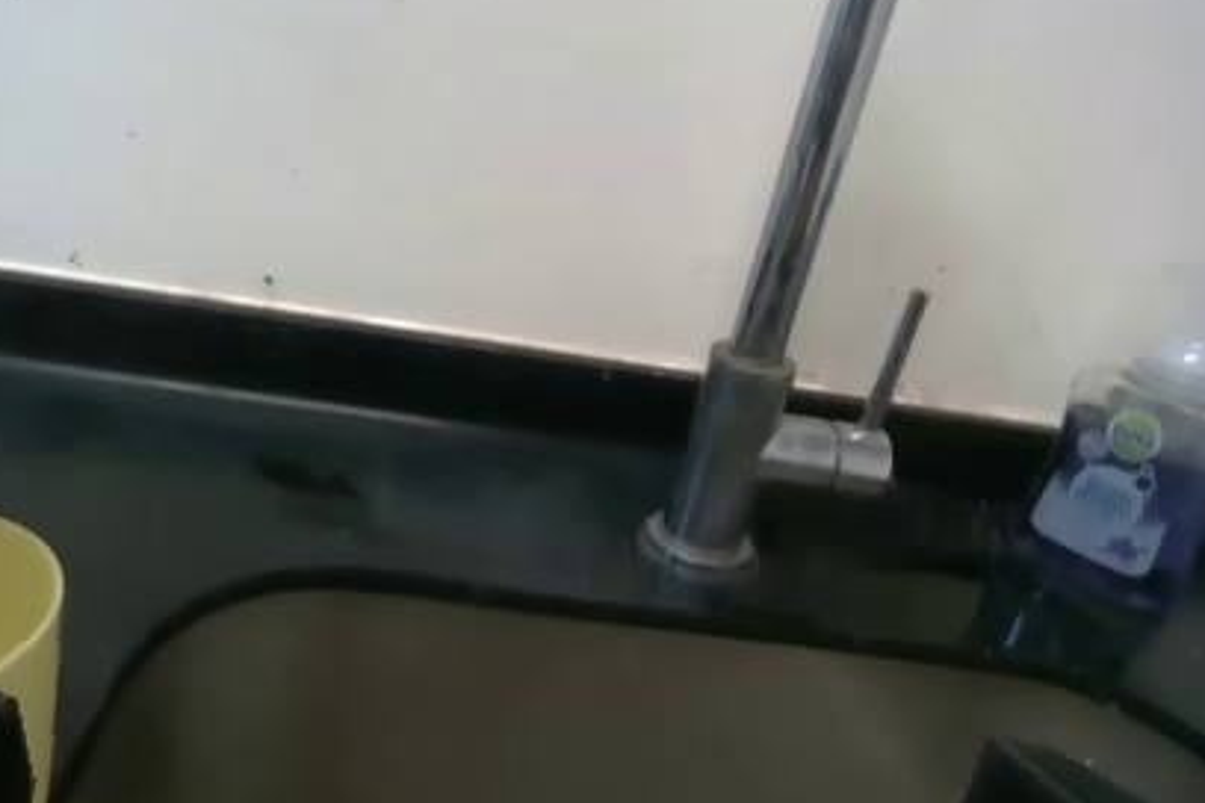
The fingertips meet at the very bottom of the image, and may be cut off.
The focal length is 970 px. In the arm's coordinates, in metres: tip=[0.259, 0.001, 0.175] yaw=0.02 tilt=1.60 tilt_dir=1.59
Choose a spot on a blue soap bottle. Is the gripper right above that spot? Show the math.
Blue soap bottle: pixel (1135, 476)
Spot straight below the gripper: below the picture
Offset right in the picture: about 0.299 m
Offset up in the picture: about 0.311 m
Picture right, in the arm's axes = (cos(yaw), sin(yaw)) = (cos(0.02), sin(0.02)) = (1.000, 0.020)
Picture up, in the arm's axes = (-sin(yaw), cos(yaw)) = (-0.020, 1.000)
Move = offset right * picture right + offset up * picture up = 0.299 * (1.000, 0.020) + 0.311 * (-0.020, 1.000) = (0.293, 0.317) m
New position = tip + move = (0.259, 0.001) + (0.293, 0.317) = (0.552, 0.318) m
Length of the move = sqrt(0.293^2 + 0.317^2) = 0.432 m
Lined up (within 0.02 m)? 0.432 >= 0.02, so no
